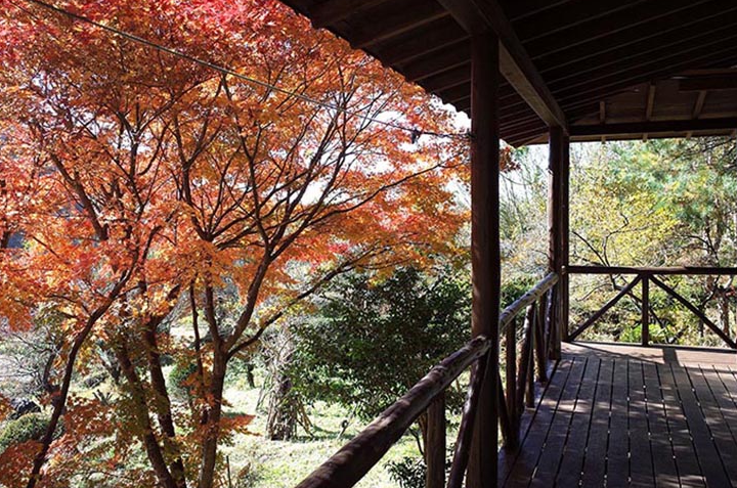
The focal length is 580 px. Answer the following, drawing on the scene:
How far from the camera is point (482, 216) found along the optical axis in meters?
2.49

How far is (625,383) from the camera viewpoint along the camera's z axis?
4595 mm

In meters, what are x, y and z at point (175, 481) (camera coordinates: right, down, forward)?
(-2.06, 2.54, 6.11)

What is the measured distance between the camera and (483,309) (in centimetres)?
256

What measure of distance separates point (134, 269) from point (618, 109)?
197 inches

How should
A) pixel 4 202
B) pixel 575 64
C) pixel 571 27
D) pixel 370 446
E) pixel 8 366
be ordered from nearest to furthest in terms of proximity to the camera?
1. pixel 370 446
2. pixel 571 27
3. pixel 575 64
4. pixel 4 202
5. pixel 8 366

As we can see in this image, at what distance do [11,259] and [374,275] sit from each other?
11.4ft

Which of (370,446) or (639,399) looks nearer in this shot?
(370,446)

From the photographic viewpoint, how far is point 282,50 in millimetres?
5027

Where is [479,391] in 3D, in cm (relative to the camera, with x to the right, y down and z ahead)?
(48, 63, 245)

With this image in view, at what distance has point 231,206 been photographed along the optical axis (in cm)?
619

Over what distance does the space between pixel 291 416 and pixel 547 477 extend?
8.36 meters

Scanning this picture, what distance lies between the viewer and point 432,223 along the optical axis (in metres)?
6.39

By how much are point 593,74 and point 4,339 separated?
852 cm

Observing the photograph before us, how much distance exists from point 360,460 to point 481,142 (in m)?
1.59

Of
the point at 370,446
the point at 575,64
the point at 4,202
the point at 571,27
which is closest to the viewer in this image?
the point at 370,446

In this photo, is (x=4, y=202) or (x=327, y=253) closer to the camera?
(x=4, y=202)

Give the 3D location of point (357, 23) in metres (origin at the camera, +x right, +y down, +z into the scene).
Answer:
(-0.04, -0.85, 2.26)

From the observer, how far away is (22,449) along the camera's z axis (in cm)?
505

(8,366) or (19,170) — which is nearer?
(19,170)

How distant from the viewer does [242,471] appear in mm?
8588

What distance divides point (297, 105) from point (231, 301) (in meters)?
4.45

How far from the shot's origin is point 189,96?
500 cm
